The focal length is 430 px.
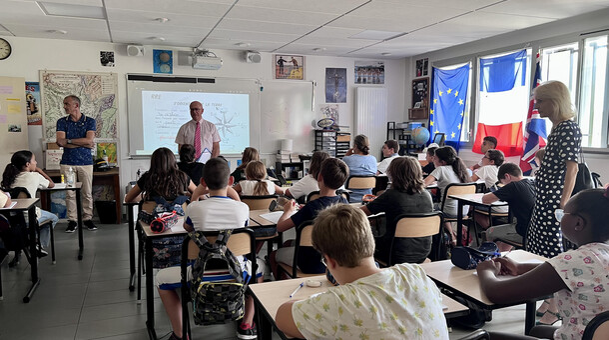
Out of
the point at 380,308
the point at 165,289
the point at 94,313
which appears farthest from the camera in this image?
the point at 94,313

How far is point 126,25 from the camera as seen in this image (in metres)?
5.46

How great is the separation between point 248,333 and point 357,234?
6.11 ft

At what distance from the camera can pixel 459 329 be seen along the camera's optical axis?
117 inches

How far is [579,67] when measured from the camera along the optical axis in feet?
17.4

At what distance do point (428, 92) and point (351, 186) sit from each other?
398 cm

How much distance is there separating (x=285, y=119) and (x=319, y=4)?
349cm

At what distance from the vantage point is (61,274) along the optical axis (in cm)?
414

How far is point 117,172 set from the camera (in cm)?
645

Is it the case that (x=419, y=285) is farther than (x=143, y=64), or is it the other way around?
(x=143, y=64)

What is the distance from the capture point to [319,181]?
2818 mm

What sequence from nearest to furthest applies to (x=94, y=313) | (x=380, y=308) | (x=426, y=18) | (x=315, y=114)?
(x=380, y=308), (x=94, y=313), (x=426, y=18), (x=315, y=114)

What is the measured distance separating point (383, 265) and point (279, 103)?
5.18 metres

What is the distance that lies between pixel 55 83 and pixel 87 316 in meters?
4.51

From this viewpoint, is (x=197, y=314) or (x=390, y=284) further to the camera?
(x=197, y=314)

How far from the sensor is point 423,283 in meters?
1.27

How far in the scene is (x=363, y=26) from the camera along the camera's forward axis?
5.57 m

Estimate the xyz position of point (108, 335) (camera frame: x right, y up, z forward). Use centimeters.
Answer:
(-133, -112, 294)

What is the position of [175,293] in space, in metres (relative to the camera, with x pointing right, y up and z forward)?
(-0.81, -0.78, 2.72)

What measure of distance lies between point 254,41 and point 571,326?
588 centimetres

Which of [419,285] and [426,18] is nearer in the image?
[419,285]

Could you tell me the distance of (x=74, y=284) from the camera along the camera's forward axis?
3895mm

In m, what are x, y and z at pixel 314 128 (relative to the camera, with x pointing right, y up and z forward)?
(0.20, 0.77, 8.09)
